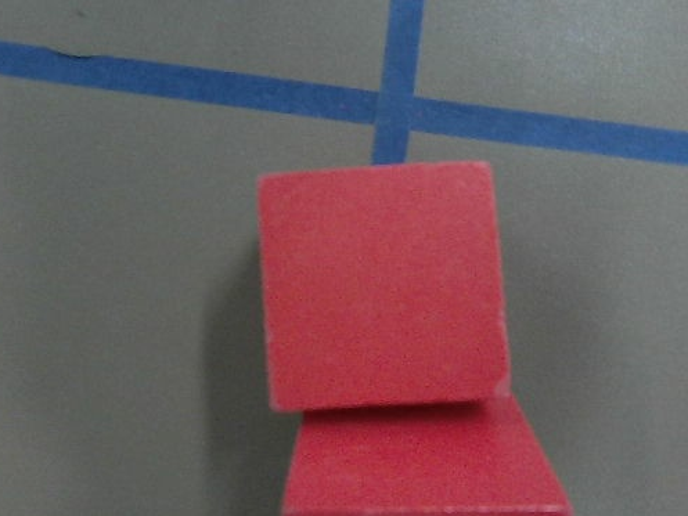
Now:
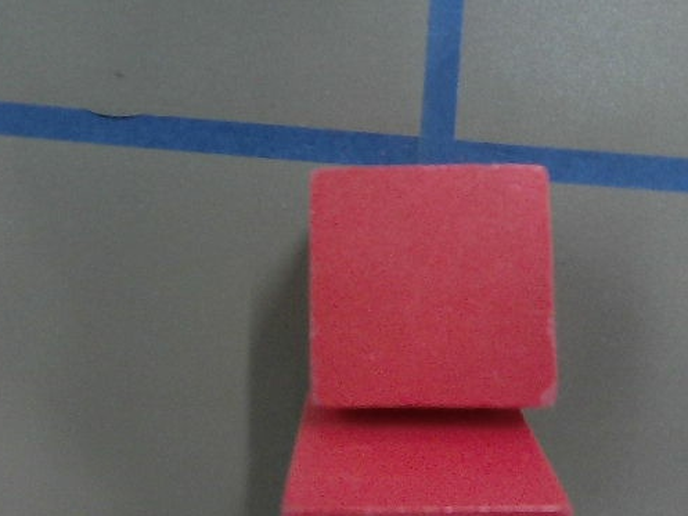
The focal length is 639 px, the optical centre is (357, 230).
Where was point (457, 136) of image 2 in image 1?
[416, 93]
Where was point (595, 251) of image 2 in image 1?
[545, 211]
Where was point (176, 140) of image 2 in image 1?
[135, 83]
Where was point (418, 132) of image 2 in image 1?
[378, 87]
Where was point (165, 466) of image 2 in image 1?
[111, 407]
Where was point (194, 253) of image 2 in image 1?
[149, 197]
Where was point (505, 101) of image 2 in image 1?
[465, 61]
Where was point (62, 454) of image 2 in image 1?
[8, 391]
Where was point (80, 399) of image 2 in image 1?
[28, 337]
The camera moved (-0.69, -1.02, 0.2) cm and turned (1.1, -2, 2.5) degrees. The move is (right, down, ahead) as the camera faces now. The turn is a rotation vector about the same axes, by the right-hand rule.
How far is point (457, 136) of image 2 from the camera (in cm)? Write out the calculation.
Same point in image 1: (416, 93)
Lens distortion: small
Corrected for the turn = (416, 93) rotated by (-1.1, 2, -2.5) degrees = (433, 102)
Shift in y = 102 - 136 = -34 px
Pixels from centre = 102 - 230 = -128 px
Depth = (focal length * move down - pixels from centre * move ahead) / shift = (639 * (-1.02) - (-128) * 0.2) / (-34) = (-651.78 - (-25.6)) / (-34) = -626.18 / (-34) = 18.4 cm
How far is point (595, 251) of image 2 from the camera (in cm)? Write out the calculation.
Same point in image 1: (545, 211)
Lens distortion: small
Corrected for the turn = (545, 211) rotated by (-1.1, 2, -2.5) degrees = (569, 214)
Shift in y = 214 - 251 = -37 px
Pixels from centre = 214 - 230 = -16 px
Depth = (focal length * move down - pixels from centre * move ahead) / shift = (639 * (-1.02) - (-16) * 0.2) / (-37) = (-651.78 - (-3.2)) / (-37) = -648.58 / (-37) = 17.5 cm
